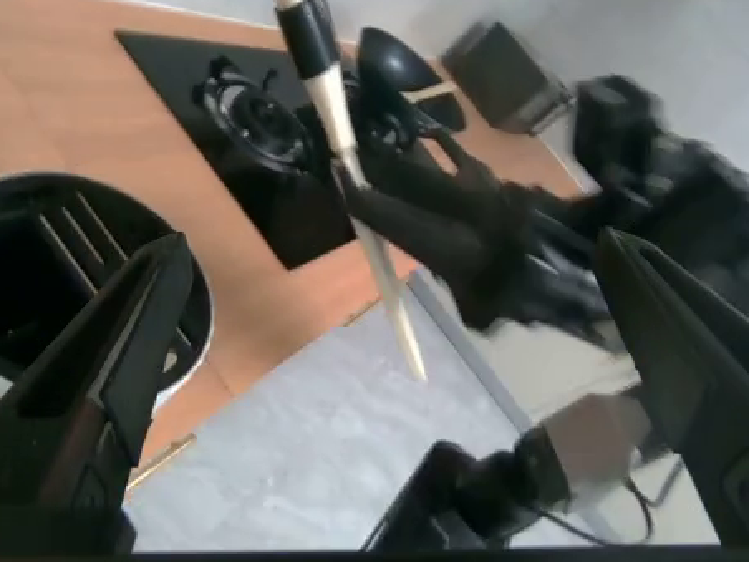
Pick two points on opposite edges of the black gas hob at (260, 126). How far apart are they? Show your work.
Actual size ≈ 41.3 cm
Opposite edges: (197, 40), (345, 241)
Size in pixels = √((345 - 197)² + (241 - 40)²) = 250 px
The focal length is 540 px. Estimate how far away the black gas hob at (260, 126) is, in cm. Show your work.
Distance = focal length · actual size / size in pixels = 540 · 41.3 / 250 = 89.2 cm
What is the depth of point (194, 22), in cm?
91.9
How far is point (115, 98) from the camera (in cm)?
67.5
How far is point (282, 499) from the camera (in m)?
1.464
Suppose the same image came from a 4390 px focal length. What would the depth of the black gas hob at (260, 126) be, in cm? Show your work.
Distance = focal length · actual size / size in pixels = 4390 · 41.3 / 250 = 725.2 cm
